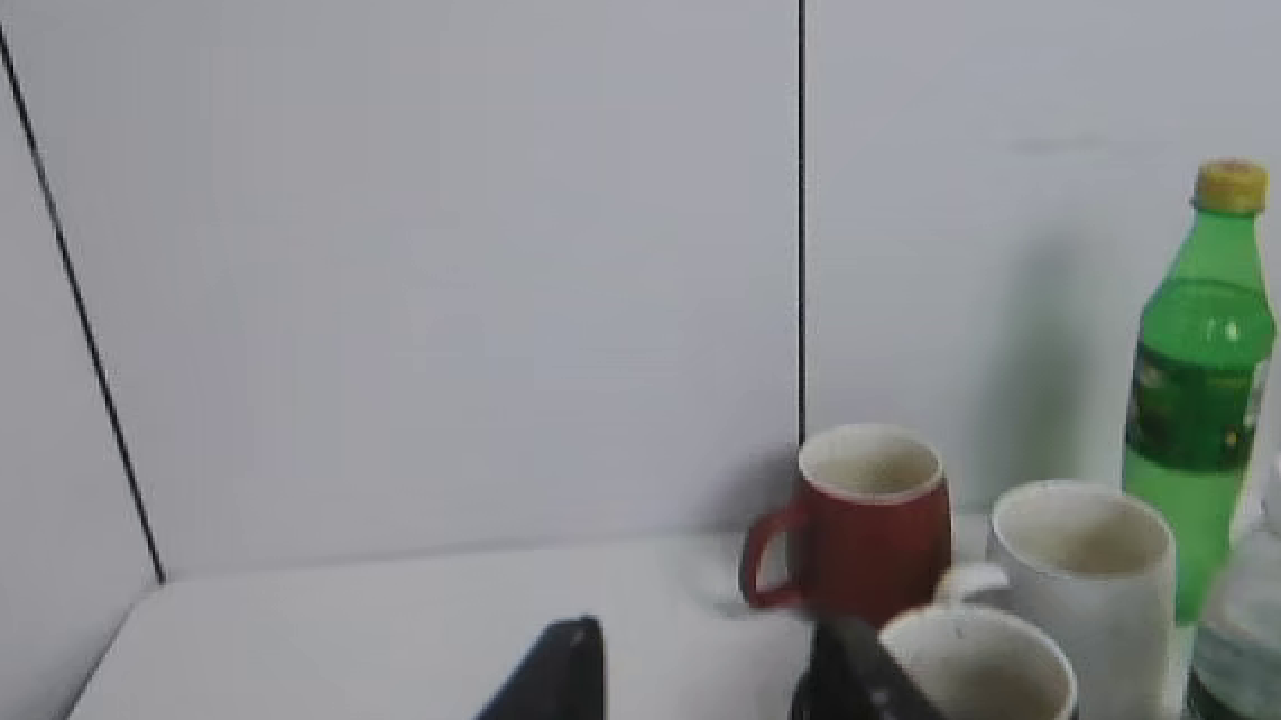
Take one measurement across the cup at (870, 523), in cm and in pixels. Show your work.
Actual size ≈ 9.1 cm
Edges: (780, 510), (949, 535)
Size in pixels = sqrt((949 - 780)^2 + (535 - 510)^2) = 171 px
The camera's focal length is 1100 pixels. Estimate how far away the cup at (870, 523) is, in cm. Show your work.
Distance from the camera = focal length * actual size / size in pixels = 1100 * 9.1 / 171 = 58.5 cm
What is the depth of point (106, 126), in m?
0.557
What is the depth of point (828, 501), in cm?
57.6
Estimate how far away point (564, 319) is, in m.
0.624
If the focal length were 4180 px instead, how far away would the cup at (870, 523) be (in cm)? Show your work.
Distance from the camera = focal length * actual size / size in pixels = 4180 * 9.1 / 171 = 222.4 cm
